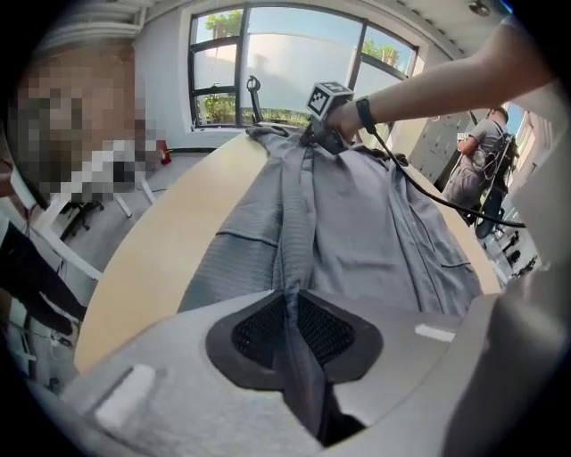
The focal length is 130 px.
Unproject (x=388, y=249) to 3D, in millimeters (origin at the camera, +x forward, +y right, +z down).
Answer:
(156, 138, 35)

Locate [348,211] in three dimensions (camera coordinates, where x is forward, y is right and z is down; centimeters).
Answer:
(19.5, 9.4, -2.0)

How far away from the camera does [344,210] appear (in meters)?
0.195

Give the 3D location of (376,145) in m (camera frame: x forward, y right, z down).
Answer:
(2.007, 1.645, -1.463)

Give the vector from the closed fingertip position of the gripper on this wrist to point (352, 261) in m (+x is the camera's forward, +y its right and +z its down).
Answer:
(0.026, 0.064, -0.011)

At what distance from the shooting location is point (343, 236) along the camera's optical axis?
0.160 metres

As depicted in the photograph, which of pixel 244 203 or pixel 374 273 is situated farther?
pixel 244 203

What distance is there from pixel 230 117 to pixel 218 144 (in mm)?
538

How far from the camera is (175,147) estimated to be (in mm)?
1899

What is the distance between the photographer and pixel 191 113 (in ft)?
5.483

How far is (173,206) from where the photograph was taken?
16.7 centimetres

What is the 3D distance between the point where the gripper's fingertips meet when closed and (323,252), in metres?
0.048

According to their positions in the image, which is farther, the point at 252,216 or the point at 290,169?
the point at 290,169

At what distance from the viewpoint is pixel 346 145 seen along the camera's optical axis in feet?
0.902

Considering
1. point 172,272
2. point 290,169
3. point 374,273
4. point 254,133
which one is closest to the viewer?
point 172,272

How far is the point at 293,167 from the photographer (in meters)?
0.242

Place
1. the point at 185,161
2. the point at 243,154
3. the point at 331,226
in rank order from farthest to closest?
the point at 185,161 > the point at 243,154 > the point at 331,226

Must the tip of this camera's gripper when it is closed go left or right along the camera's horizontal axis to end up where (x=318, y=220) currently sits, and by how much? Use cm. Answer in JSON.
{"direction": "right", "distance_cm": 3.3}

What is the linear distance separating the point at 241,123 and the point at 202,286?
260.2 centimetres

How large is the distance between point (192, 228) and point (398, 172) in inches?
19.51

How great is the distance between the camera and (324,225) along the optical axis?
0.166 metres

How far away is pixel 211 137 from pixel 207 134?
0.092m

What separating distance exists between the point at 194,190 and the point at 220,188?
47 millimetres

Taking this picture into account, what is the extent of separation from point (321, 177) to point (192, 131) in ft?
8.942

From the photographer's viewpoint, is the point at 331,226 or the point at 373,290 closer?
the point at 373,290

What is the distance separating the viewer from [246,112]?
180.3 centimetres
